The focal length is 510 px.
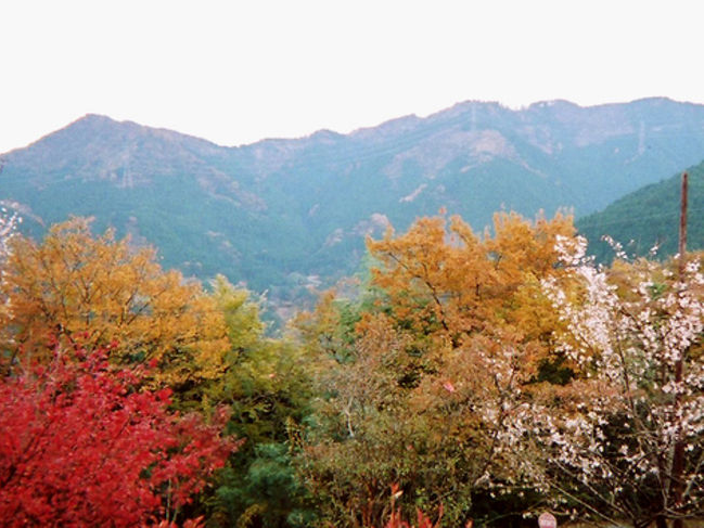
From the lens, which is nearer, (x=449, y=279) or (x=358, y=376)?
(x=358, y=376)

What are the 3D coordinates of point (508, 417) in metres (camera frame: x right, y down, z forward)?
(3.62, 3.57, 11.79)

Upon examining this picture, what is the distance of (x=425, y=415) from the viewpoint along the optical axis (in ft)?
38.7

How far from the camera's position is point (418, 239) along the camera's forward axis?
69.9 ft

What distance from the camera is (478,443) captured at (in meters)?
13.0

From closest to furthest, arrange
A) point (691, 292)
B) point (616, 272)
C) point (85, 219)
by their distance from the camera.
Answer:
point (691, 292) < point (616, 272) < point (85, 219)

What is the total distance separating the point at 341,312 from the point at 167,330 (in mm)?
9192

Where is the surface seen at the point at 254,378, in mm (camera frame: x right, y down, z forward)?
(-4293, 5062, 22385)

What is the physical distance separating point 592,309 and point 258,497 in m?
11.5

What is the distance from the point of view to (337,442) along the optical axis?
11897mm

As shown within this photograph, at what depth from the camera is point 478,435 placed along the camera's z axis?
12854 millimetres

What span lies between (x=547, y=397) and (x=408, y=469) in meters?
4.48

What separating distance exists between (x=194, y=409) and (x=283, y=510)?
23.3 feet

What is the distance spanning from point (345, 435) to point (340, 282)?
19.4 metres

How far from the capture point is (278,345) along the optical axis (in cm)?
2465

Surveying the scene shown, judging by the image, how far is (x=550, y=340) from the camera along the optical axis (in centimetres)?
1763

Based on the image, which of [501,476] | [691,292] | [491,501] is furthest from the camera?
[491,501]

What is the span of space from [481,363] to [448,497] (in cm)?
306

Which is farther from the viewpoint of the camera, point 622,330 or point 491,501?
point 491,501

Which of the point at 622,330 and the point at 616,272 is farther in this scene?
the point at 616,272

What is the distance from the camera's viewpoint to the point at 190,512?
61.5 feet

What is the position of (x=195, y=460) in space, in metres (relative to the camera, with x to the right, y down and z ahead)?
(-3.26, 4.10, 10.62)

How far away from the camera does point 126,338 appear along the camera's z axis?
19.7m
